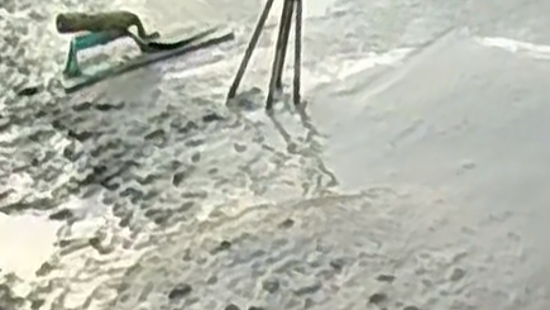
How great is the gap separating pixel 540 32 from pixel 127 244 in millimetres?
750

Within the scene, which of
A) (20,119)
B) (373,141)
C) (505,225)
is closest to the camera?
(505,225)

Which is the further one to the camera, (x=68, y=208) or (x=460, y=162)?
(x=68, y=208)

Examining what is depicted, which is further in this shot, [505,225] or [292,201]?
[292,201]

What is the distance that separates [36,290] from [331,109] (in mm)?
480

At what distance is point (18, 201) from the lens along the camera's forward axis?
1388mm

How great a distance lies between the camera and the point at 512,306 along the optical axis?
0.902 metres

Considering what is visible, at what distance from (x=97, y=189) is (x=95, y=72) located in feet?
1.159

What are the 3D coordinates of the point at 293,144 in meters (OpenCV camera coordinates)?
(0.025, -0.014, 1.310)

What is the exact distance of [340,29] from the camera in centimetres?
163.3

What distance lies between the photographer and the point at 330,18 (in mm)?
1689

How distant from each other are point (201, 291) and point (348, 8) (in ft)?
2.833

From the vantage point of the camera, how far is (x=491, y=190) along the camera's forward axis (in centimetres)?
111.5

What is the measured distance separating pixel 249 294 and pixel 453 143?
14.85 inches

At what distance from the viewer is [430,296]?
36.62 inches

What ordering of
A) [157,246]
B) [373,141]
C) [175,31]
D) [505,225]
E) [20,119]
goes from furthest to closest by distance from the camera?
[175,31]
[20,119]
[373,141]
[157,246]
[505,225]

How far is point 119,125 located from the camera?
1453mm

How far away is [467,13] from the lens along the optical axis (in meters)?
1.639

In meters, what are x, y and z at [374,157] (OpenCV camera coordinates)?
(0.124, 0.003, 1.214)

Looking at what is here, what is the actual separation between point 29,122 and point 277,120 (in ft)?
1.416

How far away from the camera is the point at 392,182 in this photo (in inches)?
45.20

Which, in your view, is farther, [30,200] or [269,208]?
[30,200]

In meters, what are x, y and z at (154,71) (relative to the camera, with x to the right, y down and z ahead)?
(-0.197, -0.137, 1.611)
